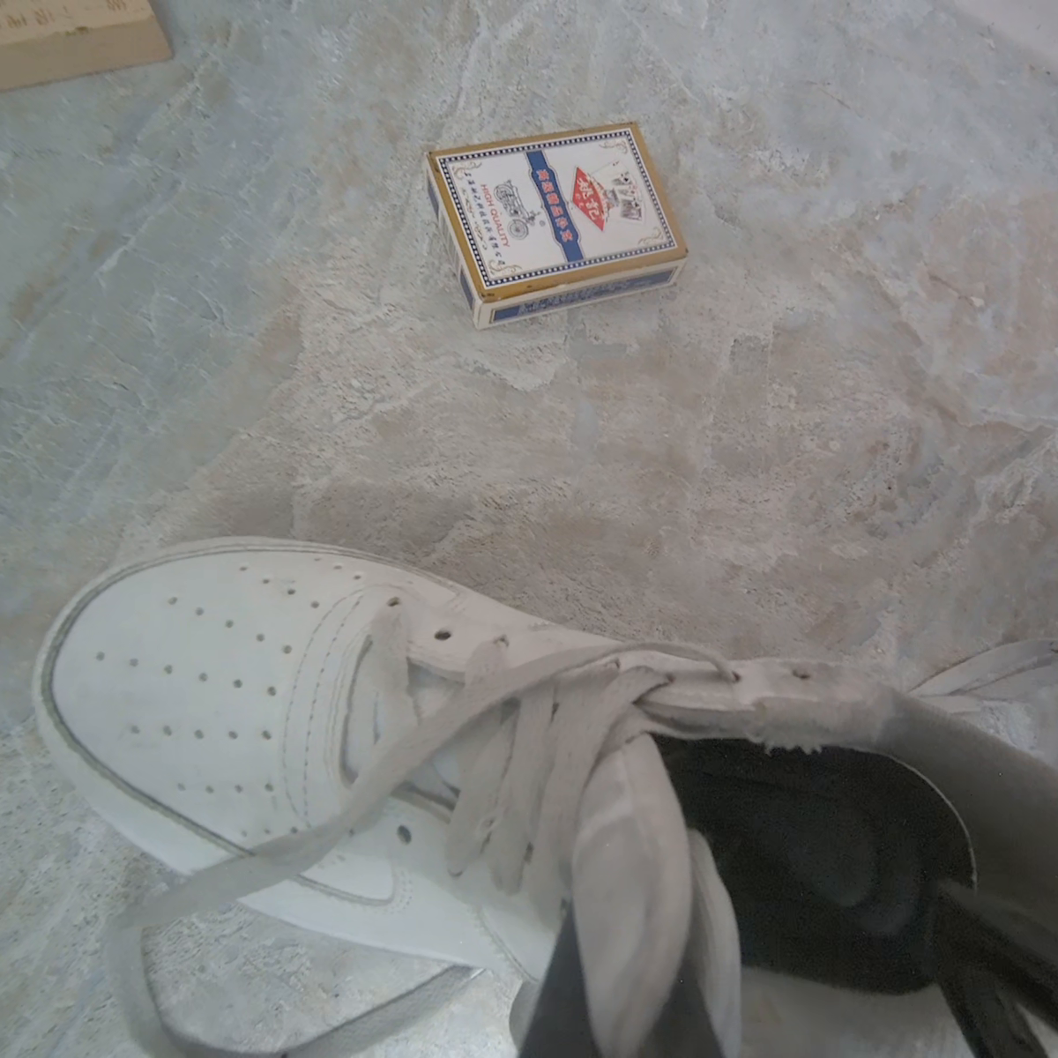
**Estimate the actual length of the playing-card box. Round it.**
9 centimetres.

